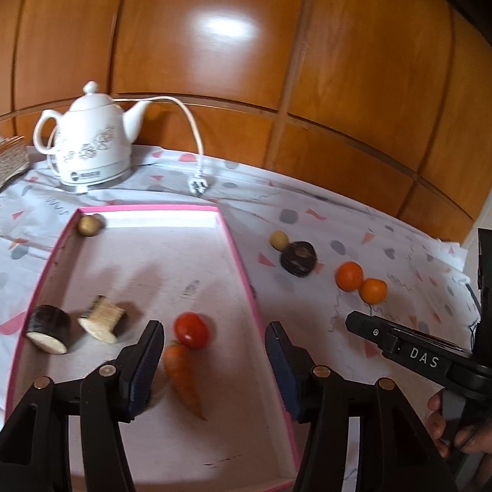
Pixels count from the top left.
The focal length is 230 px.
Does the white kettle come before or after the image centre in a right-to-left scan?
After.

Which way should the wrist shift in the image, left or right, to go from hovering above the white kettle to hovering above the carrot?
Right.

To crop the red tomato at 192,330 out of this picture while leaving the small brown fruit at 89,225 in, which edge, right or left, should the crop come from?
Right.

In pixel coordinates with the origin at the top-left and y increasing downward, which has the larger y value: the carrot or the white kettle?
The carrot.

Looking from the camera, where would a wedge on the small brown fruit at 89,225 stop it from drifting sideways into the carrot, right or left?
Right.

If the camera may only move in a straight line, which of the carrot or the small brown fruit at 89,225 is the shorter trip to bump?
The carrot.

